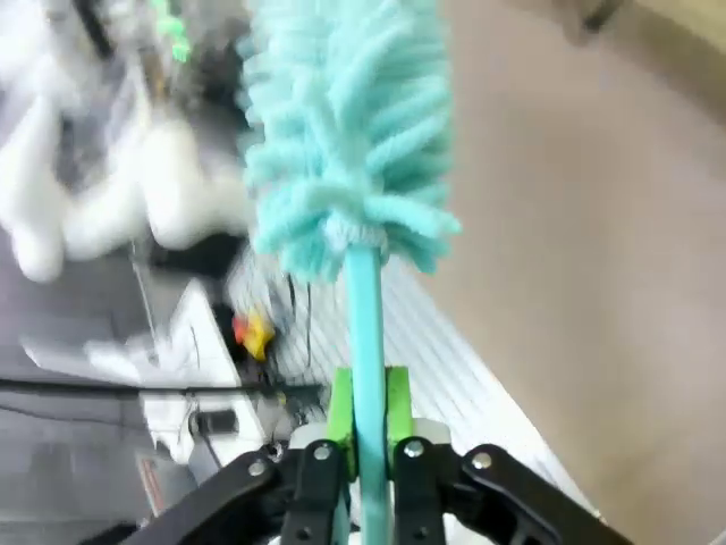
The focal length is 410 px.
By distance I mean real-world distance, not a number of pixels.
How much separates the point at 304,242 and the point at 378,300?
30 millimetres

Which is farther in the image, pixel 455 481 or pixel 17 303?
pixel 17 303

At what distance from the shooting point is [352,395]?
4.76 inches

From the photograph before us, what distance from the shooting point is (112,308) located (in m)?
3.526

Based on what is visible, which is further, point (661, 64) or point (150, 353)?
point (150, 353)

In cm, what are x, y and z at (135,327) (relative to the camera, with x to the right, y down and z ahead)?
(-212.7, 43.3, 341.7)

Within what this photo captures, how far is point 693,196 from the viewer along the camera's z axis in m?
0.363

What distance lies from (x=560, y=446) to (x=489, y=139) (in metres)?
0.428

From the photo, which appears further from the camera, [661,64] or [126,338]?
[126,338]

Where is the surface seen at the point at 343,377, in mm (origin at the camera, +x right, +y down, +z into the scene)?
(-7, 31, 128)

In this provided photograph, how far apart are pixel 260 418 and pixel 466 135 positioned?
0.722m

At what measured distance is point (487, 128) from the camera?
55.7cm

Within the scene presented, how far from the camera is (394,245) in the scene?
129 mm

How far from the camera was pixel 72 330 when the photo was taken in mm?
3153

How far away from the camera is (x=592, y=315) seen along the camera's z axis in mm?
437

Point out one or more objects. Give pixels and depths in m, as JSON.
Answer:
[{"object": "duster", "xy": [342, 136], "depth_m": 0.110}]

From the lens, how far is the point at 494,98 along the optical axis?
554 mm

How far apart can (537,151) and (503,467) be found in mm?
512
